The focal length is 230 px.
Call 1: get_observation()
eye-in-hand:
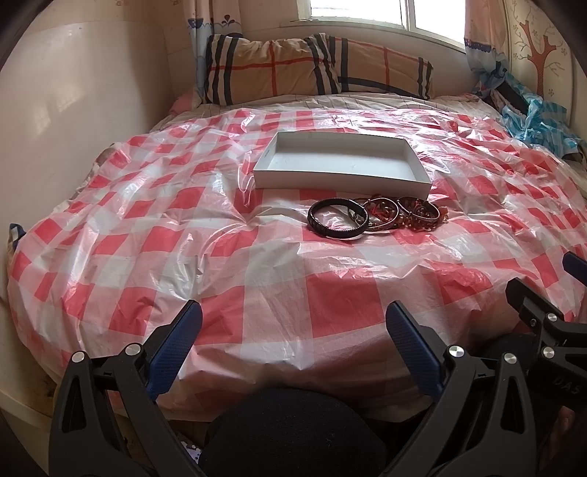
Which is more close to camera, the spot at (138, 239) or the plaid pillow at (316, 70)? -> the spot at (138, 239)
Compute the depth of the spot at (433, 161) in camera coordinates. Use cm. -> approx. 38.0 centimeters
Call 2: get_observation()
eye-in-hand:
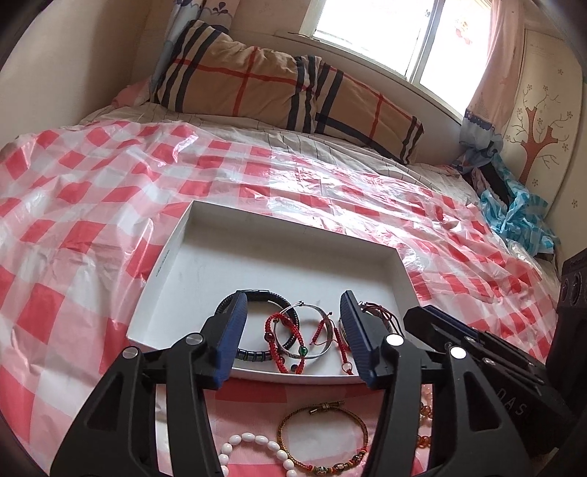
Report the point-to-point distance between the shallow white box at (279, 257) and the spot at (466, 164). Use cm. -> approx. 142.8 centimeters
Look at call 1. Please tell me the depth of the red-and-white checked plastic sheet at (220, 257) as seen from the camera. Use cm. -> approx. 24.8 centimeters
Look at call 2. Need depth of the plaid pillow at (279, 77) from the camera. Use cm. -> approx. 66.9 centimeters
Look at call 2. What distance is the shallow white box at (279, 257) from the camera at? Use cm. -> approx. 27.3 centimeters
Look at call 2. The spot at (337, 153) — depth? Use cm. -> approx. 71.4 centimeters
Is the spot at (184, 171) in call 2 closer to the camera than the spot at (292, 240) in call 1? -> no
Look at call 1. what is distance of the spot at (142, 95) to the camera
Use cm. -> approx. 72.7 centimeters
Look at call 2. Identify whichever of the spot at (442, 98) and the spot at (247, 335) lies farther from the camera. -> the spot at (442, 98)
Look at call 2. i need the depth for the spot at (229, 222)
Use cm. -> approx. 27.0 centimeters
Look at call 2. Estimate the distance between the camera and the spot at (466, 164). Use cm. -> approx. 103.9 centimeters
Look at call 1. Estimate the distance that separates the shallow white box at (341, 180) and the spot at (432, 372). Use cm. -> approx. 30.0 centimeters
